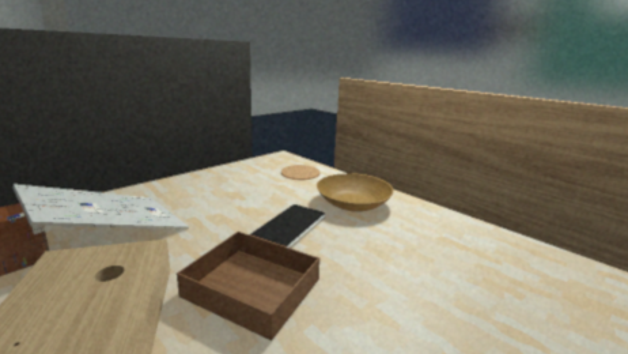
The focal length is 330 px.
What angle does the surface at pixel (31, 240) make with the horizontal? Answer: Approx. 90°
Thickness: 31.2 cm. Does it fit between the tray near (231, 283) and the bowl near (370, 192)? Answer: No
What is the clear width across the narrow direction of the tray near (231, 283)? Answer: Approx. 10.2 cm
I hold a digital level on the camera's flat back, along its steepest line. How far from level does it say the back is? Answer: Approx. 69°
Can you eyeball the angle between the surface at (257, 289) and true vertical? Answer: Approx. 90°
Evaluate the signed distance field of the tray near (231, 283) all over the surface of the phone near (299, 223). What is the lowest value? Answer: Approx. 1.3 cm
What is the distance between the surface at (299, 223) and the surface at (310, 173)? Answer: Approx. 24.4 cm
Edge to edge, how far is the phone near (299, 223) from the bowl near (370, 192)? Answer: Approx. 2.1 cm
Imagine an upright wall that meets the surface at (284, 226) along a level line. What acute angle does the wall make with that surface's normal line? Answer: Approx. 0°
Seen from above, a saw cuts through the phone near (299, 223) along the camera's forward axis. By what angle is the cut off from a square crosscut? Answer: Approx. 61°
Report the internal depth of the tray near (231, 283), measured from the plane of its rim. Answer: Approx. 3.0 cm
